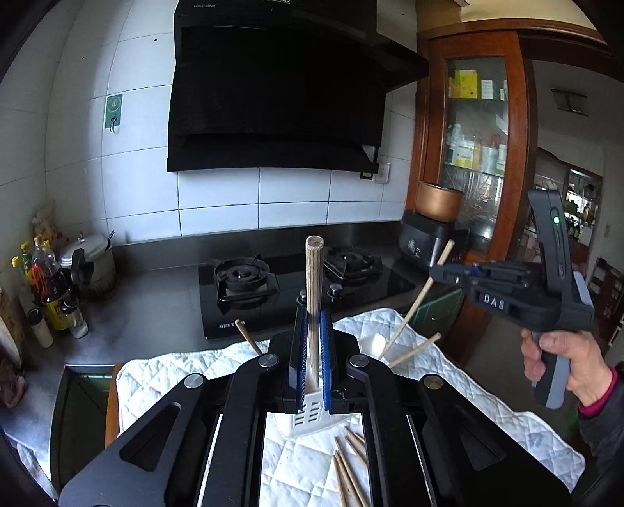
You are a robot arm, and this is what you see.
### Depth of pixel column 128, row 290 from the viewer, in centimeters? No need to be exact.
66

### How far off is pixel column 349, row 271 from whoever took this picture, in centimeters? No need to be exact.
90

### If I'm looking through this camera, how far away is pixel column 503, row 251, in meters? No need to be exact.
0.83

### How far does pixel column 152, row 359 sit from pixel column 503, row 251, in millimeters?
1300

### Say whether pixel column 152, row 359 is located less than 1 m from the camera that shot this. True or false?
true

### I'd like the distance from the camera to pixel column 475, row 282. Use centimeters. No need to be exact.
17

